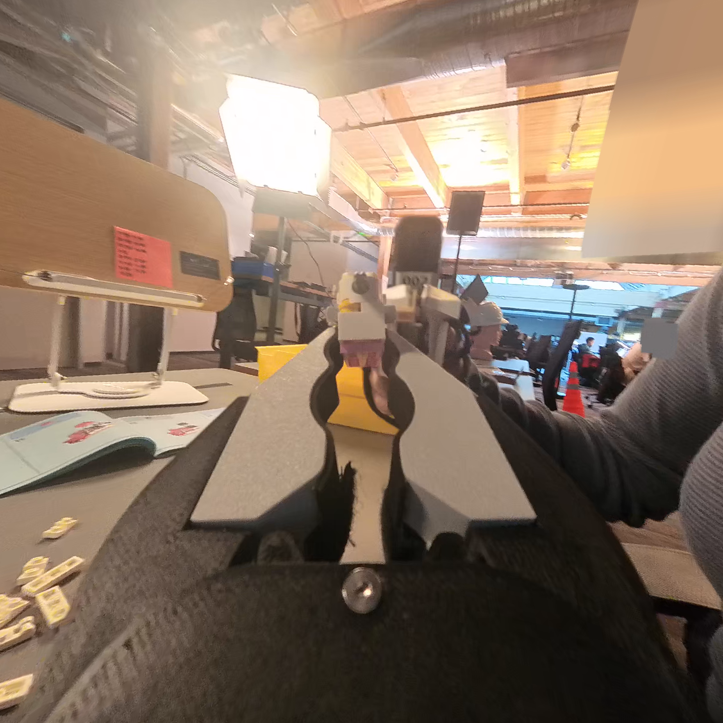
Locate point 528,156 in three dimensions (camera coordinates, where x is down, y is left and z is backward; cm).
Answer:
(-277.1, -226.9, -447.4)

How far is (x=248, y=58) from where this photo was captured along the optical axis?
2.507 meters

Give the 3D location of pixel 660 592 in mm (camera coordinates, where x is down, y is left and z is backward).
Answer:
(226, -292, -315)

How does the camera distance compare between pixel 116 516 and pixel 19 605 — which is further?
pixel 116 516

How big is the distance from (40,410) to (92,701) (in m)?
0.511

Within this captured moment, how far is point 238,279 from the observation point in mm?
2509

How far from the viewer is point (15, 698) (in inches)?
4.78

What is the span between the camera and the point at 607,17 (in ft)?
5.811

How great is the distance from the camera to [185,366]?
14.089 feet

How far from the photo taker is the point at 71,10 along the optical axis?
95.22 inches

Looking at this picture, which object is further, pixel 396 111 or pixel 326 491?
pixel 396 111

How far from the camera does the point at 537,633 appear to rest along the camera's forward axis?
4.5 cm

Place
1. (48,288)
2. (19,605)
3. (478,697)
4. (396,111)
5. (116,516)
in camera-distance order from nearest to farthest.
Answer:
1. (478,697)
2. (19,605)
3. (116,516)
4. (48,288)
5. (396,111)

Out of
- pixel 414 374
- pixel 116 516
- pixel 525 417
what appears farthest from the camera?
pixel 525 417

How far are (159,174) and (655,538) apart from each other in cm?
89.0

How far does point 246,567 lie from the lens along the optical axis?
0.174 ft

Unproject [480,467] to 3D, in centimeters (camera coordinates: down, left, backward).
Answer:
(2.4, -2.7, -7.4)

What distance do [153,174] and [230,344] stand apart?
7.671 ft

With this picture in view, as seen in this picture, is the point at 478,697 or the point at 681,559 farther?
the point at 681,559

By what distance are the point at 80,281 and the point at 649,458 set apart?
0.683 metres

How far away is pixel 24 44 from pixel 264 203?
3193 millimetres

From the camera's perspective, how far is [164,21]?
2436mm

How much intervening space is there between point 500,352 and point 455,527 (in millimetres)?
2994
